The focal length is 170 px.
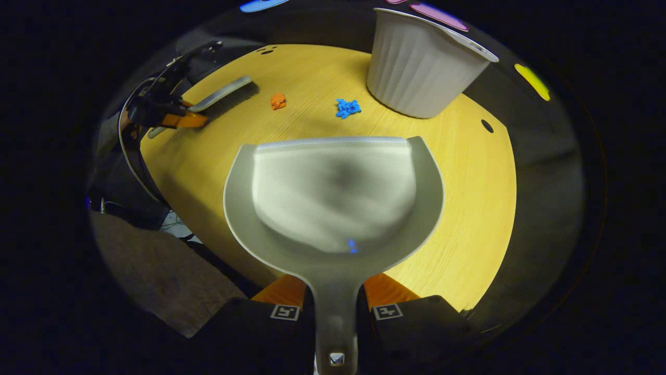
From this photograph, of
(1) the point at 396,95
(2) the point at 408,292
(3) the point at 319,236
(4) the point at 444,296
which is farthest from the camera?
(1) the point at 396,95

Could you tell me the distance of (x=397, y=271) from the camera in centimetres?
20.0

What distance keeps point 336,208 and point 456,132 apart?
34.7 centimetres

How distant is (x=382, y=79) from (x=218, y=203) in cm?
37.6

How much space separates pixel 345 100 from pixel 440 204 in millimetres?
286

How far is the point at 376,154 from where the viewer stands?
0.561 ft

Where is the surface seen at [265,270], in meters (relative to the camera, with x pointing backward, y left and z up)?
(-0.196, 0.097, -0.126)

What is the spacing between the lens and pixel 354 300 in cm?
8.4

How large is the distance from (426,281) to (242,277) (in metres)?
0.282

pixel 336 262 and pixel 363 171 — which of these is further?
pixel 363 171

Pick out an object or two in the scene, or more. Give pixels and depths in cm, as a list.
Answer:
- dustpan (333, 197): 16.6 cm

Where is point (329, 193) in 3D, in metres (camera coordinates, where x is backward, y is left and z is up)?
(-0.167, 0.005, -0.002)

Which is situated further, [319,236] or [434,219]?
[319,236]

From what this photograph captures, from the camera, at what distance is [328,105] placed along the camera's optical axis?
284mm

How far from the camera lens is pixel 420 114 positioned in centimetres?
26.6

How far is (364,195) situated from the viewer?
165 mm

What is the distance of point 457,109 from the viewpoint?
0.307m

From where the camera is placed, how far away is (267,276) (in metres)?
0.194
